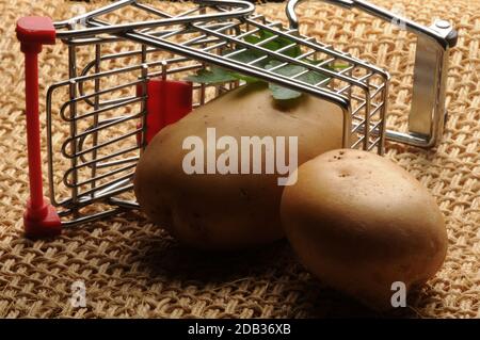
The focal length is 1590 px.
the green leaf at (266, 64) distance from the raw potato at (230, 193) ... 2.6 in
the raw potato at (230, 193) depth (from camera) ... 22.7 in
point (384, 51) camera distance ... 29.0 in
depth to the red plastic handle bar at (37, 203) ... 24.2 in
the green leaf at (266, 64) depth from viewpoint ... 24.3 in
